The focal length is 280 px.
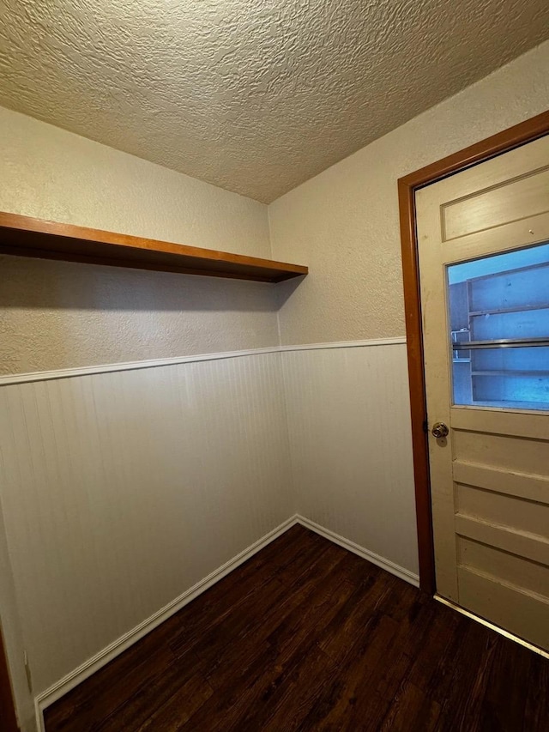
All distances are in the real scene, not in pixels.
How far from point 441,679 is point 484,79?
2451mm

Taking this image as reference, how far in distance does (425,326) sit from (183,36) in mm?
1437

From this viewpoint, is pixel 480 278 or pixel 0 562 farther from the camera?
pixel 480 278

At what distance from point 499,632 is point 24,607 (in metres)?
2.06

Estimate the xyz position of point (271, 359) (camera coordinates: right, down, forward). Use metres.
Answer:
(-0.02, -0.04, 2.01)

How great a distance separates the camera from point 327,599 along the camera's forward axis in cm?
152

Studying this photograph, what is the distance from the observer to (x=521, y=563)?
1218mm

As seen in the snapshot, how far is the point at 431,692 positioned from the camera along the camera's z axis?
109 cm

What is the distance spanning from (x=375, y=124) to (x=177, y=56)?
0.91 m

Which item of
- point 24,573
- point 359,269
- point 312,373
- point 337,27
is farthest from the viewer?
point 312,373

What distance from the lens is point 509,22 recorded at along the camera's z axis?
3.04ft

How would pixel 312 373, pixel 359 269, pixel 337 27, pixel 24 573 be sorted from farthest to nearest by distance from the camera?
pixel 312 373, pixel 359 269, pixel 24 573, pixel 337 27

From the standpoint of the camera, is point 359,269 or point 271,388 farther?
point 271,388

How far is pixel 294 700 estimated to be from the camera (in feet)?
3.63

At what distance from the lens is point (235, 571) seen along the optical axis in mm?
1762

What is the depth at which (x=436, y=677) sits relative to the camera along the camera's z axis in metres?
1.13

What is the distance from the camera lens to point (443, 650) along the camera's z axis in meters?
1.23

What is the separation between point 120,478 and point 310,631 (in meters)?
1.20

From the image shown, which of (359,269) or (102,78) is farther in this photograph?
(359,269)

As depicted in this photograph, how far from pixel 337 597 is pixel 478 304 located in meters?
1.68

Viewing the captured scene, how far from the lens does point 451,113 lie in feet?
4.00

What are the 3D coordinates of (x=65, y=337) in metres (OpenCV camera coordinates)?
(-0.92, -0.13, 1.22)

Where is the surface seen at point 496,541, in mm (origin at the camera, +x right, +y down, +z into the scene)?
(1017, 807, 1270)
